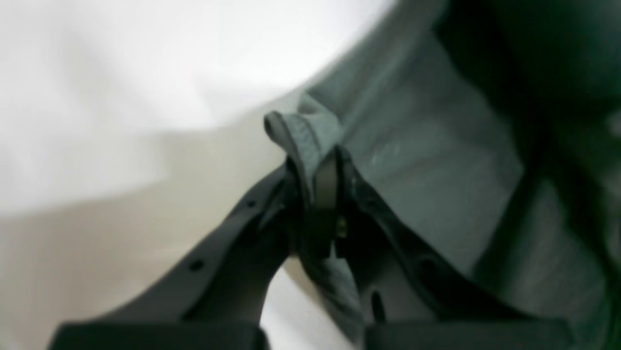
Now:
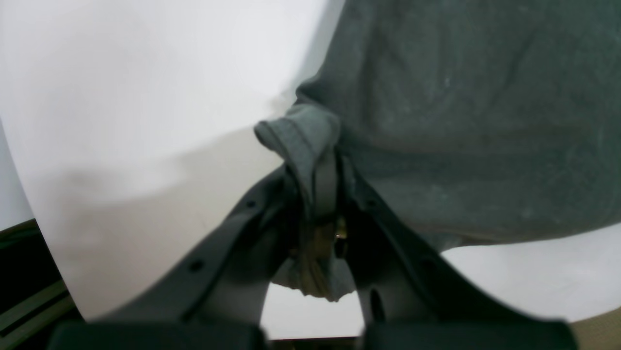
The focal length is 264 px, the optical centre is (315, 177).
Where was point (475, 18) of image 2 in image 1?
out of view
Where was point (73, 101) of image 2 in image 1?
out of view
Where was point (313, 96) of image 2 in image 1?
moved
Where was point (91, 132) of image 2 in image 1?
out of view
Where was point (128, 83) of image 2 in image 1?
out of view
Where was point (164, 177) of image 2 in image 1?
out of view
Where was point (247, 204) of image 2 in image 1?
on the gripper
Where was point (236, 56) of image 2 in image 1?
out of view
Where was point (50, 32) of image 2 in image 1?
out of view
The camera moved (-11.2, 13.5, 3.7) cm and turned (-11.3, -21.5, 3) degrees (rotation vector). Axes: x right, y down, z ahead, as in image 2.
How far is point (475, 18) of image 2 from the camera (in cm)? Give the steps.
Match in image 1: out of view, so can't triangulate
Depth by eye ≈ 12.1 cm
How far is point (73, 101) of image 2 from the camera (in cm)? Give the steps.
Match in image 1: out of view, so can't triangulate
Depth by eye ≈ 21.8 cm
